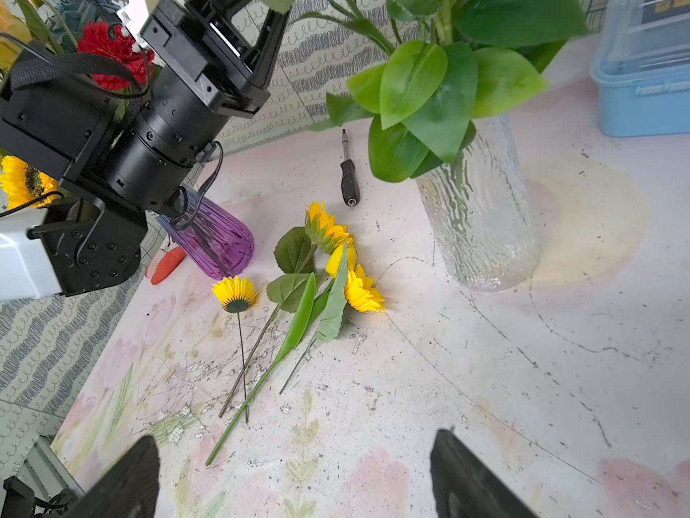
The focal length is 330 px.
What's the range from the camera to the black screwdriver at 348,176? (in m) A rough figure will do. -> Roughly 0.52 meters.
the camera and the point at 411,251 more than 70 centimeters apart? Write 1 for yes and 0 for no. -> 0
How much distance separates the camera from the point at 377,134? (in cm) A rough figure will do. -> About 21 centimeters from the camera.
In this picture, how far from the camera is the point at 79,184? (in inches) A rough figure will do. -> 9 inches or so.
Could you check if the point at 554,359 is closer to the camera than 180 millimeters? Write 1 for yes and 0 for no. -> 0
